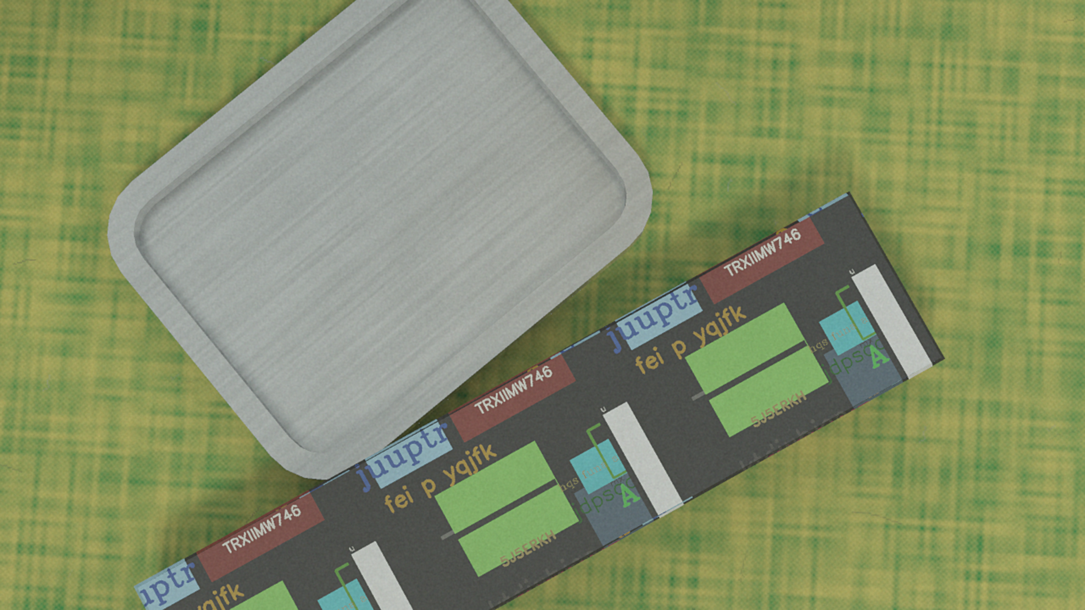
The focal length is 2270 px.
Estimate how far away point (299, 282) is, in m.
0.589
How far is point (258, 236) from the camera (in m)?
0.590
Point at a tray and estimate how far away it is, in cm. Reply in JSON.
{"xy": [379, 222], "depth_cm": 59.0}
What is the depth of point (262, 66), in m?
0.597
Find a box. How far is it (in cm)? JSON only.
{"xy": [586, 438], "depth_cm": 55.2}
